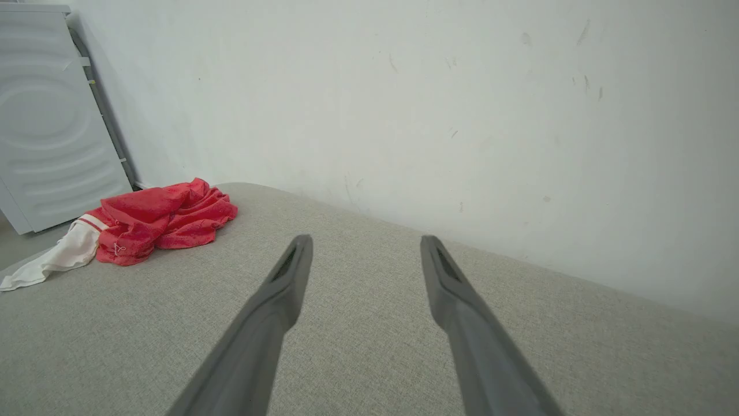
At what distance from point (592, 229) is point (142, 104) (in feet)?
4.93

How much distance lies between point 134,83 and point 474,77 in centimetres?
131.2

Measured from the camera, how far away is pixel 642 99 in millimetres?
320

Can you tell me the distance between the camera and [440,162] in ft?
1.65

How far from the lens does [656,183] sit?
0.34 metres

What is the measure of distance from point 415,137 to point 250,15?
1.527 ft

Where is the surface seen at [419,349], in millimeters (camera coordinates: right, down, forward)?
(43, 117, 233)

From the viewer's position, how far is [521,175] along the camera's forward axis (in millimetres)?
435

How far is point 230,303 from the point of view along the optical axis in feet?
0.92

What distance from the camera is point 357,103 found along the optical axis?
1.816 feet

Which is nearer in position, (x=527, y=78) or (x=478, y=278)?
(x=478, y=278)

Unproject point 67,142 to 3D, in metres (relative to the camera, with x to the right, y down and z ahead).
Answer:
(-1.350, -0.290, 1.225)

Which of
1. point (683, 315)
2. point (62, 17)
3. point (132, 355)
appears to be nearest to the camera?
point (132, 355)

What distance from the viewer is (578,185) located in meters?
0.39

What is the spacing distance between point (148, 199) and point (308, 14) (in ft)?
1.41

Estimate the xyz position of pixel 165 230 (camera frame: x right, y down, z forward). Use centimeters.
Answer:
(-27.2, 3.3, 37.9)

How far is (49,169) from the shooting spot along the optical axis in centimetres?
119.6

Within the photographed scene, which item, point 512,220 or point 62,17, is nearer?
point 512,220

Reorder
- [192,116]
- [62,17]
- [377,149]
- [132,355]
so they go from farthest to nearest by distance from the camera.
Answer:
[62,17] > [192,116] > [377,149] > [132,355]

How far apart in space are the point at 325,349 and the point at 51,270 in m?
0.38

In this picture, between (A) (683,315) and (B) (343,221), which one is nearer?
(A) (683,315)

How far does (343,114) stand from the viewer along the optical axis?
581mm

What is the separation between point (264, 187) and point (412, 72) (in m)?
0.37
